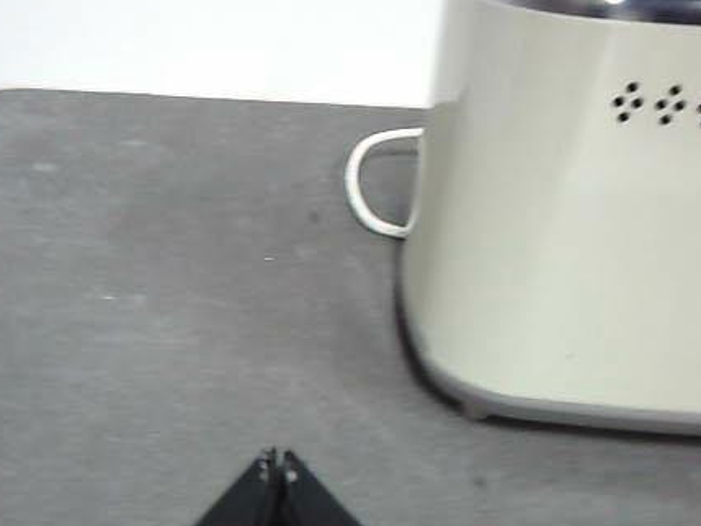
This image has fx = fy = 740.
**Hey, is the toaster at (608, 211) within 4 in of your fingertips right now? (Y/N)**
N

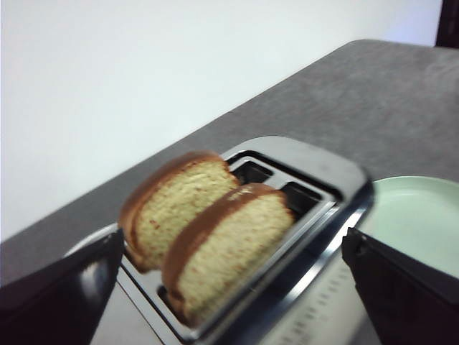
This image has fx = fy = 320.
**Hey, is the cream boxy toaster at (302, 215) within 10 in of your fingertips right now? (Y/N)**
Y

